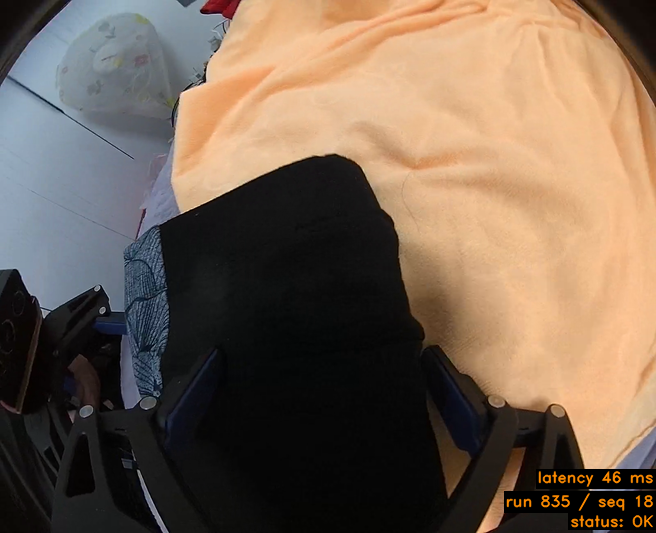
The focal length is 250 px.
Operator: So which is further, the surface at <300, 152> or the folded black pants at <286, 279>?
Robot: surface at <300, 152>
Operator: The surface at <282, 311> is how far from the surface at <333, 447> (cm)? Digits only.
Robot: 6.0
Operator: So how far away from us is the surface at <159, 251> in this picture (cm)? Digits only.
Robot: 13.8
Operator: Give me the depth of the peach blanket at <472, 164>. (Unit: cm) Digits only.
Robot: 10.1
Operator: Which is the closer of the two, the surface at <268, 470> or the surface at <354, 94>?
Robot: surface at <268, 470>
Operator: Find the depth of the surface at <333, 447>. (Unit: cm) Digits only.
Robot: 8.3
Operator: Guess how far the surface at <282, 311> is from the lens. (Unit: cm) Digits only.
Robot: 10.3
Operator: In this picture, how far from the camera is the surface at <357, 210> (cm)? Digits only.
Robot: 10.8
